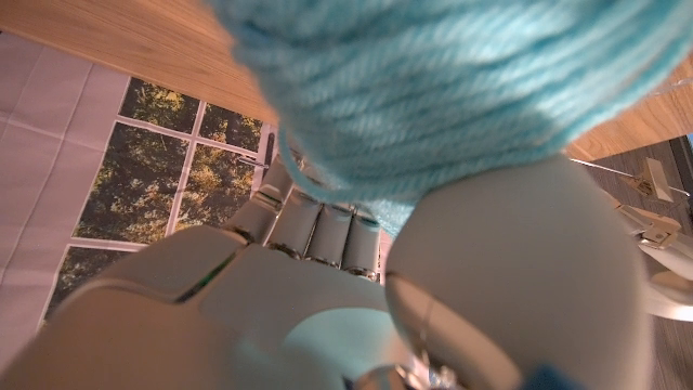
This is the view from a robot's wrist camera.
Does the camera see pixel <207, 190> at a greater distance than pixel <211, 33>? yes
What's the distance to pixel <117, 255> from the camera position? about 37.8 cm
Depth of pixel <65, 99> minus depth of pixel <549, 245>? about 34.4 cm
